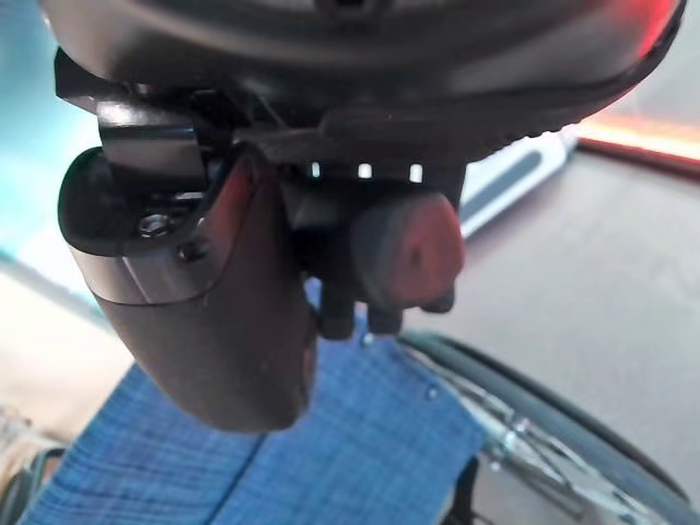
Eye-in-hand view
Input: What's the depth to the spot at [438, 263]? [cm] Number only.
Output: 8.3
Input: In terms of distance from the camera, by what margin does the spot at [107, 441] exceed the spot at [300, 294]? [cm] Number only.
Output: 7.3
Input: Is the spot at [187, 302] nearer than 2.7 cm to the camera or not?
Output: no
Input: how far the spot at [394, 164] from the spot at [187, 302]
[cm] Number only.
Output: 5.4
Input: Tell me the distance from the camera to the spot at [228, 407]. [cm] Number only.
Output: 7.5
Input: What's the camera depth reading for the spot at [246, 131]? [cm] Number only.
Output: 6.2
